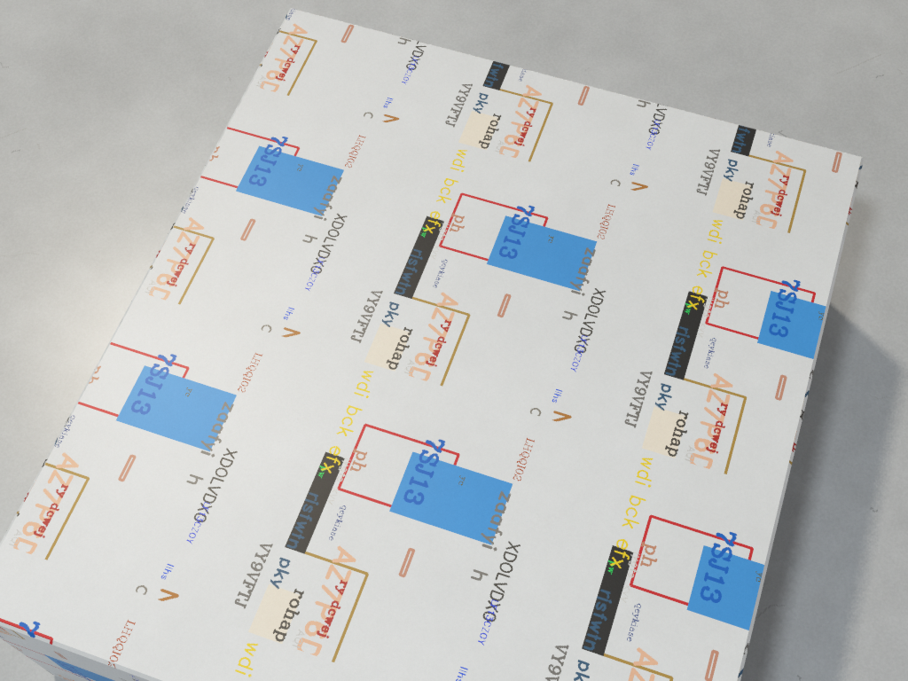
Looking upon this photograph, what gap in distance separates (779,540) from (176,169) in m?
0.217

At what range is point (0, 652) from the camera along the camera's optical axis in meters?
0.315

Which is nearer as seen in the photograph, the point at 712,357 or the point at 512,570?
the point at 512,570

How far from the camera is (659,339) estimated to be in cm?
28.4

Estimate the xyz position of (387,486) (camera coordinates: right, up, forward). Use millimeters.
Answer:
(-15, -32, 268)

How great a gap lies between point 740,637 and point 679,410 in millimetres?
53

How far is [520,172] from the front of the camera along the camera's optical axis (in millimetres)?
307

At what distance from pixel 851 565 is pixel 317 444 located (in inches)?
5.94

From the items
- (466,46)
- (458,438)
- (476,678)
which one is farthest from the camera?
(466,46)

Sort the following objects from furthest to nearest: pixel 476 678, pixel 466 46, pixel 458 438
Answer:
pixel 466 46, pixel 458 438, pixel 476 678

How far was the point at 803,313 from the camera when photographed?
28.7cm

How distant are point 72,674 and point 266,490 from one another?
0.075 metres

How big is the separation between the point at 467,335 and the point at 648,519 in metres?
0.060

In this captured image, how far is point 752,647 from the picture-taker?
313 millimetres

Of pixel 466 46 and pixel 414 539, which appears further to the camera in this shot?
pixel 466 46

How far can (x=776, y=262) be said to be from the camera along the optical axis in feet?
0.962

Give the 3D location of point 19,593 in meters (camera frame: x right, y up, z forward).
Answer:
(-0.093, -0.054, 0.258)

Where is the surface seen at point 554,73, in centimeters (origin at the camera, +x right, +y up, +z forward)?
(3.4, 8.9, 40.2)

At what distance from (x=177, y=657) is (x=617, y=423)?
0.109 m

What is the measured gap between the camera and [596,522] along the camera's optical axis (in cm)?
26.3

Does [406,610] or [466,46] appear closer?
[406,610]

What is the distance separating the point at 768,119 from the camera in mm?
392

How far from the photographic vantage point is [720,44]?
16.02 inches
